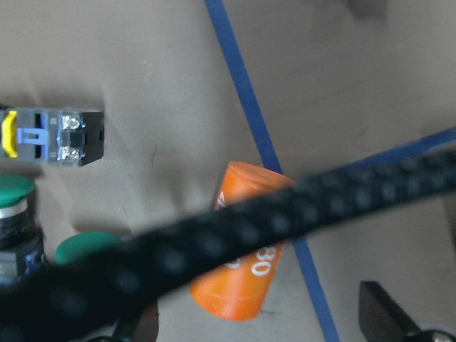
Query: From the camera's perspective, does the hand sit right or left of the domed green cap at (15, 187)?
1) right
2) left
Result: 1
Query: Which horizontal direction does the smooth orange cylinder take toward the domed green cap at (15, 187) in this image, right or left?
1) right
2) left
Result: 2
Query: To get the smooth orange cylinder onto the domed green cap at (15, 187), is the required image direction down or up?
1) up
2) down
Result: 1
